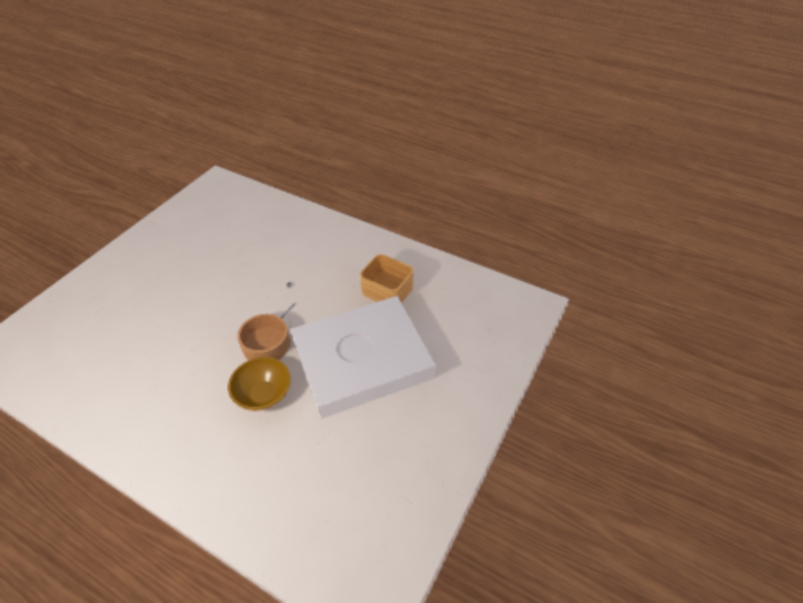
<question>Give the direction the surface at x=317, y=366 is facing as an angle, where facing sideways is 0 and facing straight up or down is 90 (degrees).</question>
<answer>90</answer>
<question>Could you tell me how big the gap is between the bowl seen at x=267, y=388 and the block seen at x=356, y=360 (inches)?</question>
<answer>0.8</answer>
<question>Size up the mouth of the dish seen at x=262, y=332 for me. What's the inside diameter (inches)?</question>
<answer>2.7</answer>
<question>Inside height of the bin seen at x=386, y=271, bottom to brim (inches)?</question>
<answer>1.6</answer>
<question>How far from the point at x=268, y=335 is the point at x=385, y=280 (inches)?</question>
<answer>8.6</answer>
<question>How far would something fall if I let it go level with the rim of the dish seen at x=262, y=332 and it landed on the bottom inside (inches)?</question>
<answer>1.1</answer>
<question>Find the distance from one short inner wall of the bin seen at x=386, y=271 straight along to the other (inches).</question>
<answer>2.7</answer>
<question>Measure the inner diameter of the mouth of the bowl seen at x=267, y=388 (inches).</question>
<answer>3.2</answer>
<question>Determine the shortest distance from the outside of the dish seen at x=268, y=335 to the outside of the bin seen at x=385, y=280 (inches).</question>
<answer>5.7</answer>
